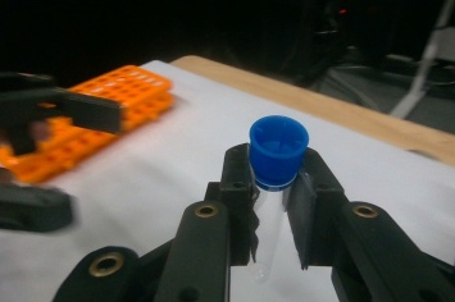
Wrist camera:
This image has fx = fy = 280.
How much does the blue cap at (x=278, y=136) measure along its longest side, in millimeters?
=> 23
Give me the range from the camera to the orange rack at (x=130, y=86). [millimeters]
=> 435
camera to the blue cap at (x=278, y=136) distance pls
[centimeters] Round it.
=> 8
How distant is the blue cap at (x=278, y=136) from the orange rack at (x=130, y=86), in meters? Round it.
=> 0.41
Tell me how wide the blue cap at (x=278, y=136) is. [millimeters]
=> 15
